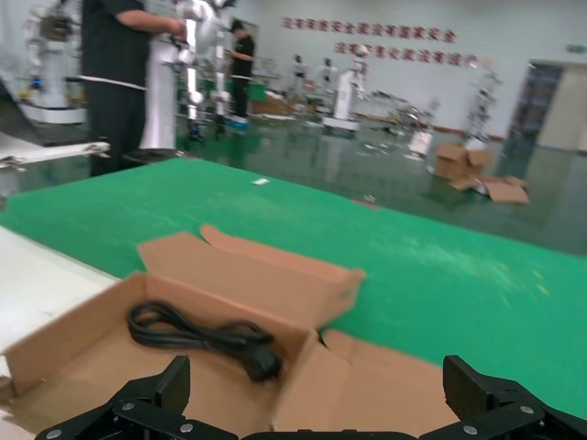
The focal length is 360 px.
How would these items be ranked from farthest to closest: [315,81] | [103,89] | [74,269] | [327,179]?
[315,81] → [327,179] → [103,89] → [74,269]

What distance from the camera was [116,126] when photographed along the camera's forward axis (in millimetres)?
2085

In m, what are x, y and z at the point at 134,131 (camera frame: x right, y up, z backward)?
(-1.010, 0.566, -2.244)

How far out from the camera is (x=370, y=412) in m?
0.329

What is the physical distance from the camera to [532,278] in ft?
2.106

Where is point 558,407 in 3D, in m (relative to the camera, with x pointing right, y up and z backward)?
(0.284, -0.201, -0.385)

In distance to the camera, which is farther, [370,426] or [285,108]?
[285,108]

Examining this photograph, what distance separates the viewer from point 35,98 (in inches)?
172.23

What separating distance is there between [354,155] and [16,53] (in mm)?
4212

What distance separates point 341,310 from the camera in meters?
0.417

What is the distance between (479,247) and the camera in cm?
73.9

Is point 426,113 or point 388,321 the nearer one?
point 388,321

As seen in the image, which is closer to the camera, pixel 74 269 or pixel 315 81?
pixel 74 269

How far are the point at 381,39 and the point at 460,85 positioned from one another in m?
1.381

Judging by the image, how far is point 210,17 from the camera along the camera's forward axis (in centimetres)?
228.4

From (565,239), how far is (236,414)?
290.3cm

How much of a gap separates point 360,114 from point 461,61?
1.599 m

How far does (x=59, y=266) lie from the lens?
539 mm

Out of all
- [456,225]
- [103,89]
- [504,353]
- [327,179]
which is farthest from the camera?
[327,179]

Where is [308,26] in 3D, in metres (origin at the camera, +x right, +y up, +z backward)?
(0.215, 3.137, -5.725)

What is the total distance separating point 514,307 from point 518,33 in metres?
5.771

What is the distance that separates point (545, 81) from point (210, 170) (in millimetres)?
5596

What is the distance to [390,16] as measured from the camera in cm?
534.4
